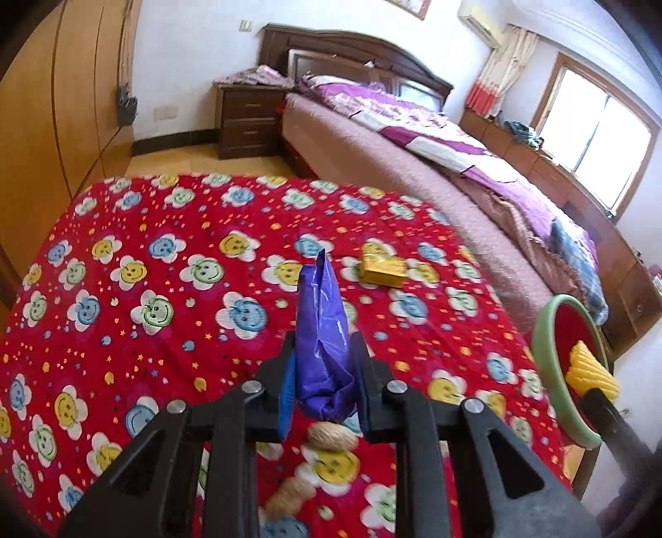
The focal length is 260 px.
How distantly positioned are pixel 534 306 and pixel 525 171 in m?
2.62

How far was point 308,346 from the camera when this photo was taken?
0.321 ft

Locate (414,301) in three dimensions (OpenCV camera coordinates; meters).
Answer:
(0.082, 0.027, 0.232)

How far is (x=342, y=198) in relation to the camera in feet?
1.07

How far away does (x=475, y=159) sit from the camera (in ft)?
3.84

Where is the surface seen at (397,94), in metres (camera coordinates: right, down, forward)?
(0.641, -1.650, 1.856)

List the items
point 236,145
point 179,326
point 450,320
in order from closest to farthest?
point 179,326
point 450,320
point 236,145

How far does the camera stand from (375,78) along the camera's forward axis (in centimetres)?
165.2

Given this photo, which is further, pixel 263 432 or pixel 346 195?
pixel 346 195

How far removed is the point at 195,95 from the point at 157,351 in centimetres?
188.1

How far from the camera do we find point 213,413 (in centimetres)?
6.6

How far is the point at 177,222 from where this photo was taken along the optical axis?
22.8 centimetres

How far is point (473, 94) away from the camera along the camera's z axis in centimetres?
220.6

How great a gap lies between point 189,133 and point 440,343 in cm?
198.1

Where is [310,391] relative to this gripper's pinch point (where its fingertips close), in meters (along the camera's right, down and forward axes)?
(-0.006, 0.009, -0.043)

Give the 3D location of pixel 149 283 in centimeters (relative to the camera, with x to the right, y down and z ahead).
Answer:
(-14.9, 0.8, 17.4)

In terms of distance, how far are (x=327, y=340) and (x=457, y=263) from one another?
0.828 ft

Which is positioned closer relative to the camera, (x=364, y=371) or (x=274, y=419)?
(x=274, y=419)

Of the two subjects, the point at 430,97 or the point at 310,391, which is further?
the point at 430,97

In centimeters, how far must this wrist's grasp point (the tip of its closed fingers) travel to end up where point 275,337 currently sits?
6.2

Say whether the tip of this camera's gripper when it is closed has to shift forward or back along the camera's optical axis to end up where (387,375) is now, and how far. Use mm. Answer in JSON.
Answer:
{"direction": "back", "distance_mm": 46}

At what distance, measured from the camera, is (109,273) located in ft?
0.55

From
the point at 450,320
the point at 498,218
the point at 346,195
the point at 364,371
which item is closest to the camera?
the point at 364,371

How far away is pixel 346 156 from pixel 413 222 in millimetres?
771

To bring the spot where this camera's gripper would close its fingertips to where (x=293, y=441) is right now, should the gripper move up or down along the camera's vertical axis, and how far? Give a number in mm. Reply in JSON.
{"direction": "down", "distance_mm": 67}

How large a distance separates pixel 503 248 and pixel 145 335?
0.79 metres

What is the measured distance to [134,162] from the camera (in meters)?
1.26
